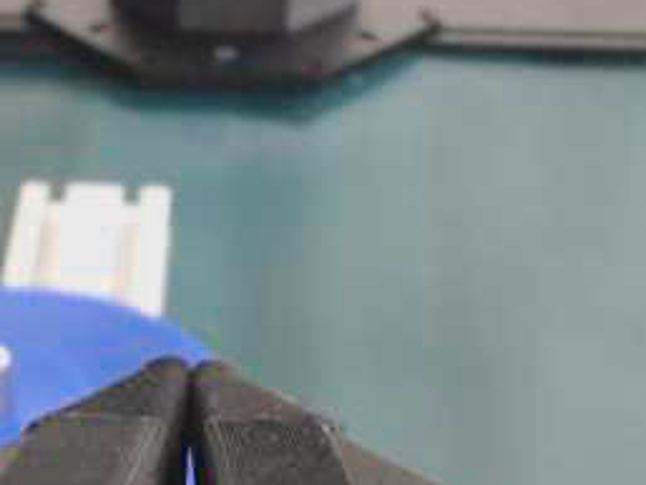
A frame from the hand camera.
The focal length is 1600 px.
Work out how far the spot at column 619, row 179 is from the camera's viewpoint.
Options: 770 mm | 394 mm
770 mm

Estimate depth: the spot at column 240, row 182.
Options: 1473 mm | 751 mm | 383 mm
751 mm

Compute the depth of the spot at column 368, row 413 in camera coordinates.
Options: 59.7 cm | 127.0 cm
59.7 cm

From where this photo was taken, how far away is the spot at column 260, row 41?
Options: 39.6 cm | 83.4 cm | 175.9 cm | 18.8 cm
83.4 cm

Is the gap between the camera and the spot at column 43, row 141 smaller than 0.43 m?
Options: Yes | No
No

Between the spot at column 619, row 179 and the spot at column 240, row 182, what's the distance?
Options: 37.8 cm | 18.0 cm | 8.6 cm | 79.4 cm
18.0 cm

